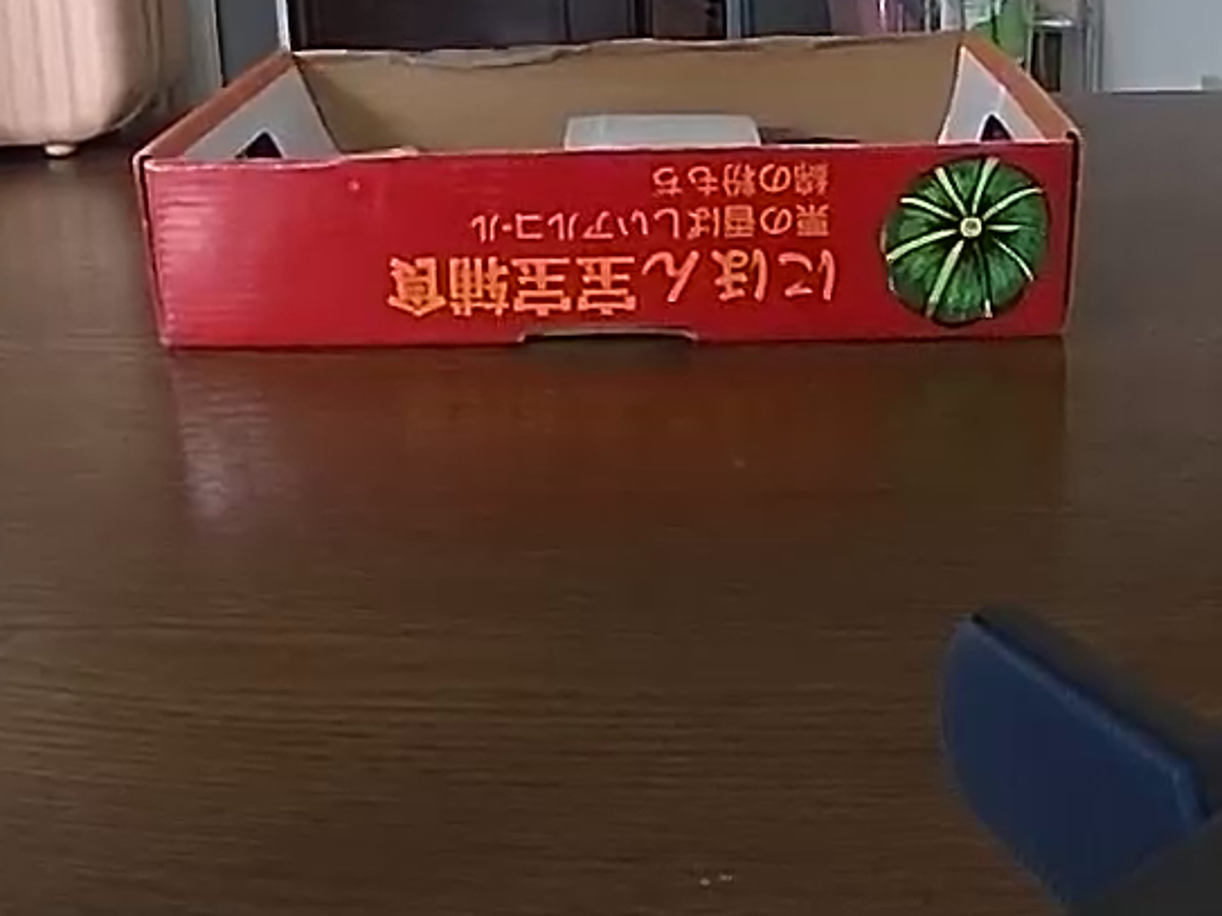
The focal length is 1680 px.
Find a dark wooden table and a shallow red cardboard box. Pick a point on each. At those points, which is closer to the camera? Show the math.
Dark wooden table: pixel (514, 622), depth ≈ 39.5 cm
Shallow red cardboard box: pixel (601, 266), depth ≈ 56.6 cm
Comparison: 39.5 < 56.6
Closer: dark wooden table
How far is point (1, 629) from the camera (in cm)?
40.2
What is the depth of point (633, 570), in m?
0.415
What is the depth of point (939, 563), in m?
0.400
